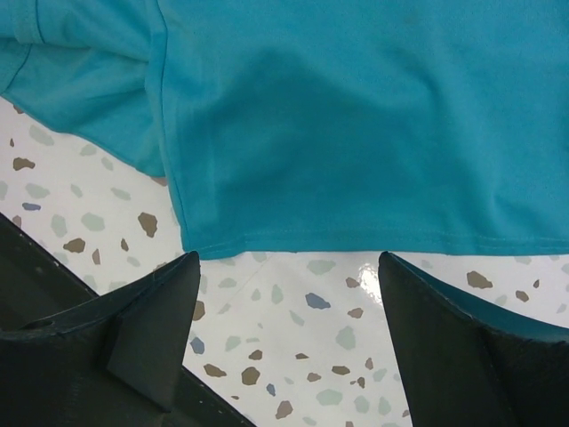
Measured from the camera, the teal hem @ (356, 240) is 10 inches away.
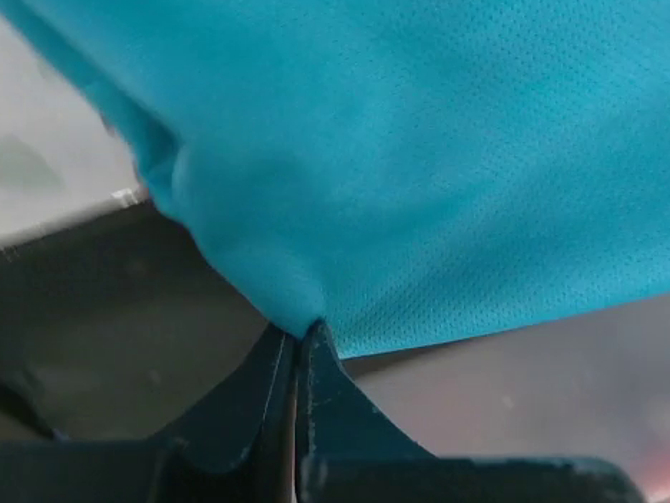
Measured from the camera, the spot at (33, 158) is 5 inches away.
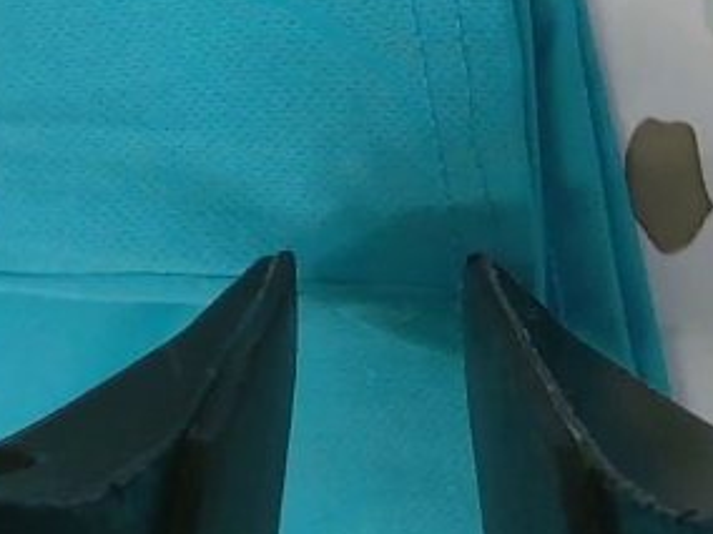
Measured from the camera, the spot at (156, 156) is 7 inches away.
